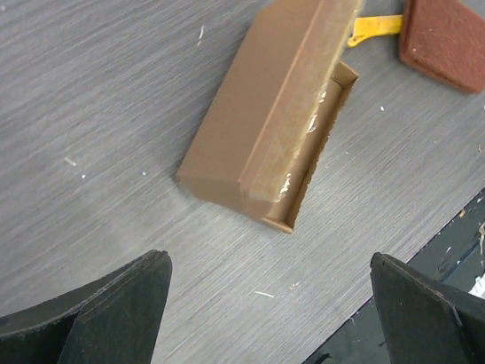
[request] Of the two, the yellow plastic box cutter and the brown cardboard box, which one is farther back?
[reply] yellow plastic box cutter
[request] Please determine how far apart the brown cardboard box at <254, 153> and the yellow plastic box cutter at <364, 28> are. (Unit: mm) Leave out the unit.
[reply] 286
